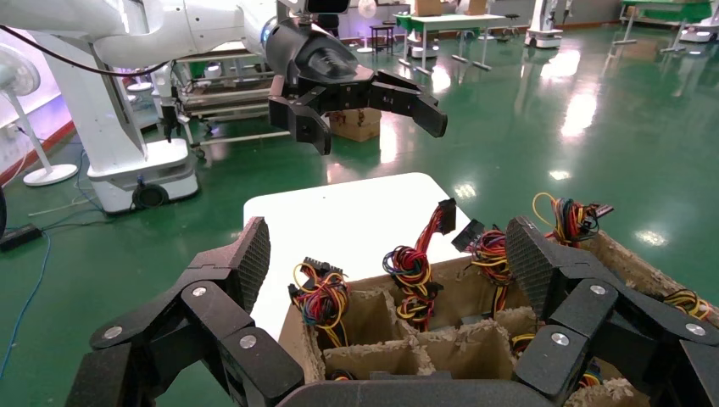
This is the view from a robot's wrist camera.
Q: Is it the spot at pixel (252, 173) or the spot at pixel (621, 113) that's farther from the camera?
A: the spot at pixel (621, 113)
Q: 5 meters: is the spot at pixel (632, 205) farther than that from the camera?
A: no
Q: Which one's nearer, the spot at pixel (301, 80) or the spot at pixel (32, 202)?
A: the spot at pixel (301, 80)
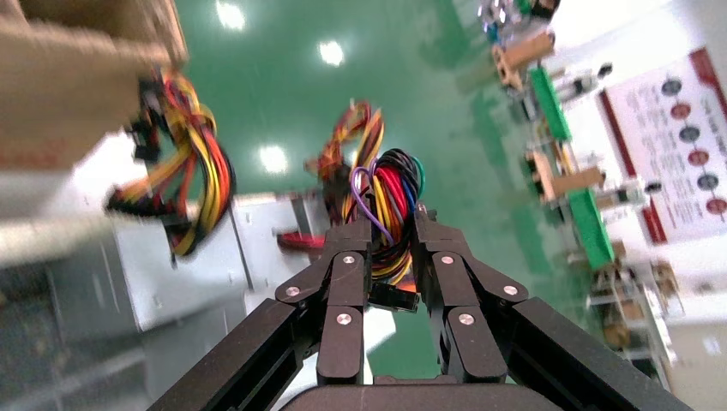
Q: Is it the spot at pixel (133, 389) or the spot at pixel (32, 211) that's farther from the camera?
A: the spot at pixel (32, 211)
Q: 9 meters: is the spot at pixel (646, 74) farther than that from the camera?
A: no
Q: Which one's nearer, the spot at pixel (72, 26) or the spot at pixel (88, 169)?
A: the spot at pixel (72, 26)
